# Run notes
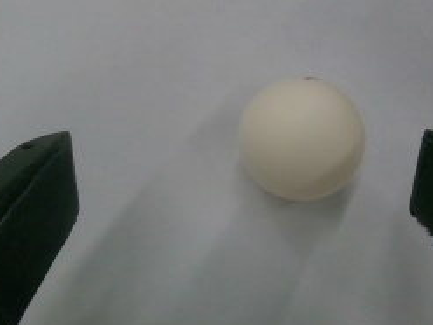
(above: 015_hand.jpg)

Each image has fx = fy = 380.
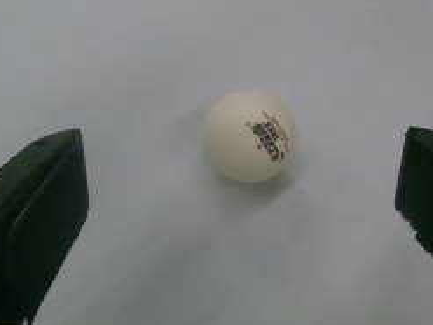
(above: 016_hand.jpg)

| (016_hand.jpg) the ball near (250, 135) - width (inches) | 1.4 |
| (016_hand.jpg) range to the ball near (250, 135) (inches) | 5.7 |
